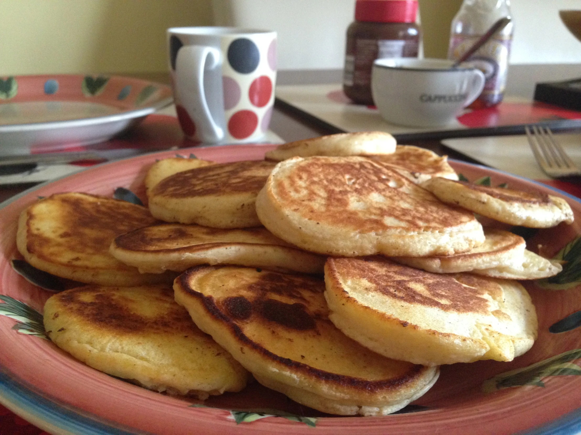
(1) Could you tell me the width of the polka dot mug? A rough figure will do. Tell me briefly.
Solution: It's about 9 centimeters across.
(2) What is the longest measurement of the white cappuccino cup? A rough figure will do. Tell me briefly.
Solution: It comes to about 11 centimeters.
(3) How far away from the viewer does the polka dot mug sit? A rough figure will do. Tell me briefly.
Solution: Approximately 67 centimeters.
